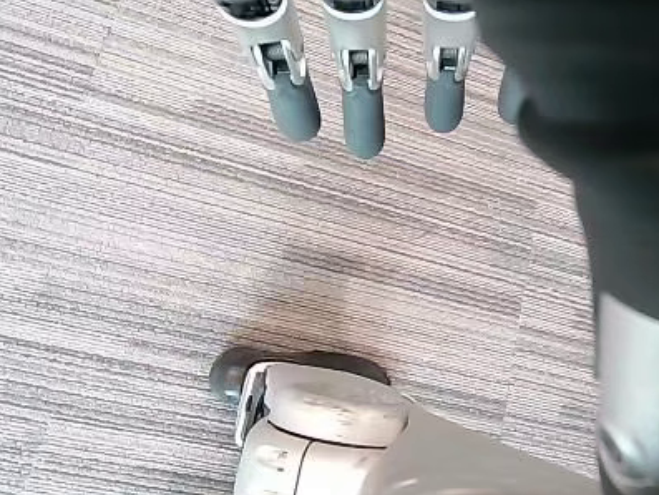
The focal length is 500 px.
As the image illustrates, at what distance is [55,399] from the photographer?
0.539 meters

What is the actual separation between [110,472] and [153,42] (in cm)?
44.7

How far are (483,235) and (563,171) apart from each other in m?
0.562

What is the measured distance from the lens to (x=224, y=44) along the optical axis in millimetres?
580

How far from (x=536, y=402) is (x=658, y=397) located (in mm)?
587

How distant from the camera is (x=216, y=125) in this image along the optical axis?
1.878 feet

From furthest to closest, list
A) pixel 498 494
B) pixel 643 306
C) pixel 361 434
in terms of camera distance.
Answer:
pixel 361 434 → pixel 498 494 → pixel 643 306

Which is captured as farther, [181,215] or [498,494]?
[181,215]

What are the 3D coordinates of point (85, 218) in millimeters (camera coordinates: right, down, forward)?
(-248, -32, 553)

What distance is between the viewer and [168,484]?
0.542 m

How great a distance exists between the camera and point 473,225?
0.596m

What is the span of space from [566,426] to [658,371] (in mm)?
614

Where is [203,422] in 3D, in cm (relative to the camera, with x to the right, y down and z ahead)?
(-12.6, 17.7, 54.9)

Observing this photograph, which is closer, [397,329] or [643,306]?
[643,306]

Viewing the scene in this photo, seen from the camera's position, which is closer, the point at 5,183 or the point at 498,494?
the point at 498,494

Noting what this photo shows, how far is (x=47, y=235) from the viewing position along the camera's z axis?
0.548 m

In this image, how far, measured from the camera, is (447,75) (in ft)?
0.541

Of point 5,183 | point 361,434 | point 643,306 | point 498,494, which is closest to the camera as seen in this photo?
point 643,306

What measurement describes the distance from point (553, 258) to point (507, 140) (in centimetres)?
16.2

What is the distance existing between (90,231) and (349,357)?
300 mm

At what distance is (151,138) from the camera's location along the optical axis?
564 mm

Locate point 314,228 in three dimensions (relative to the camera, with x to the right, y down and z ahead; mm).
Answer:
(-16, -23, 575)

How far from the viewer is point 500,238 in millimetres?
599
